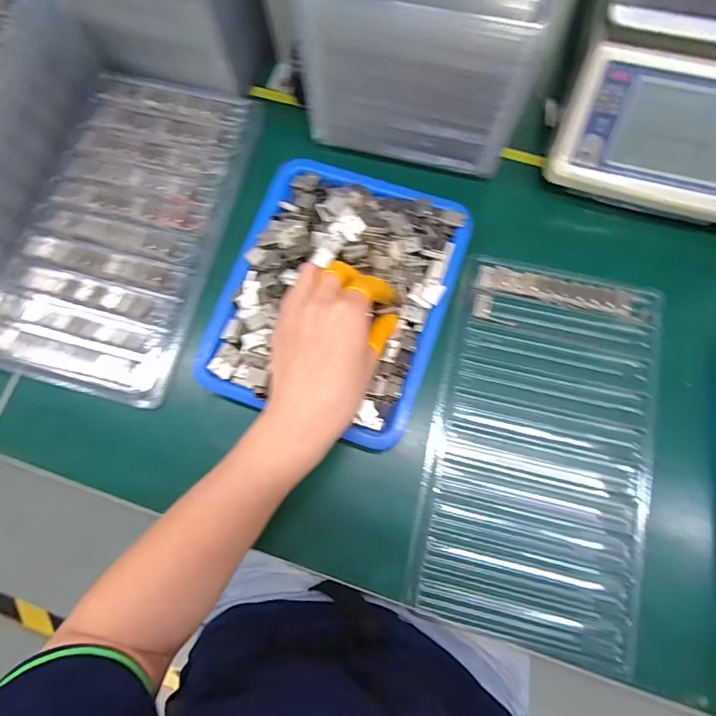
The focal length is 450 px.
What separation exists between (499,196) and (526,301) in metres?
0.11

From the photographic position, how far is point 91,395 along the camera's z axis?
365 mm

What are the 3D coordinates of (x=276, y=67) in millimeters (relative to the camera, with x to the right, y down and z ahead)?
(-79, -284, 443)

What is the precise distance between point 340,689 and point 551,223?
15.88 inches

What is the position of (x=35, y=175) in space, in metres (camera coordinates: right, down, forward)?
(-0.298, -0.168, 0.419)

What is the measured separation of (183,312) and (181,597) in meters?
0.22

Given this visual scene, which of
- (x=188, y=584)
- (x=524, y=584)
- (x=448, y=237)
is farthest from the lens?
(x=448, y=237)

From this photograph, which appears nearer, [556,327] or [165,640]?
[165,640]

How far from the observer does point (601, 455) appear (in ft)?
1.17

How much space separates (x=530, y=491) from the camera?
35.7 centimetres

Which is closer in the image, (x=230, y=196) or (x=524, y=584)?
(x=524, y=584)

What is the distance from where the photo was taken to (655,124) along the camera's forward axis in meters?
0.36

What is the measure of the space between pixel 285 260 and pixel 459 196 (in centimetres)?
18.1

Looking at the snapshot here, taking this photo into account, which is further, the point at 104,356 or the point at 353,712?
the point at 104,356

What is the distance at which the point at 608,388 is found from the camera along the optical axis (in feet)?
1.21

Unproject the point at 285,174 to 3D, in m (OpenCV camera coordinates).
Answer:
(-0.063, -0.159, 0.392)

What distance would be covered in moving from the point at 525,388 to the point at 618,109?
0.23m

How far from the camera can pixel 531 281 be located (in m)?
0.39

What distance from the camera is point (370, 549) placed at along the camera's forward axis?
351 millimetres

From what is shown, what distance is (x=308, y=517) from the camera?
0.36 meters

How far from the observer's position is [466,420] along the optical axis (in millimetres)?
369

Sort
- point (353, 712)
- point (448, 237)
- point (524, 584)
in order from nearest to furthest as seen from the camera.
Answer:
point (353, 712), point (524, 584), point (448, 237)

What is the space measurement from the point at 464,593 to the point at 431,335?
0.639 feet
